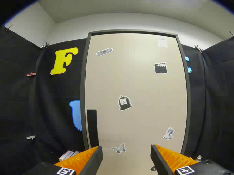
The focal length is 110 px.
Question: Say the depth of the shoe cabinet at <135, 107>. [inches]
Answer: About 15.0 in.

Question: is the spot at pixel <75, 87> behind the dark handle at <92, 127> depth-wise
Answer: Yes.

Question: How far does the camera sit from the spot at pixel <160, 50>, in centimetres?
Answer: About 41.7 cm.

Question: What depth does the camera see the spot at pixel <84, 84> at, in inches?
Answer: About 16.5 in.

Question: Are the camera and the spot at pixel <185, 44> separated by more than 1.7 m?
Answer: No.

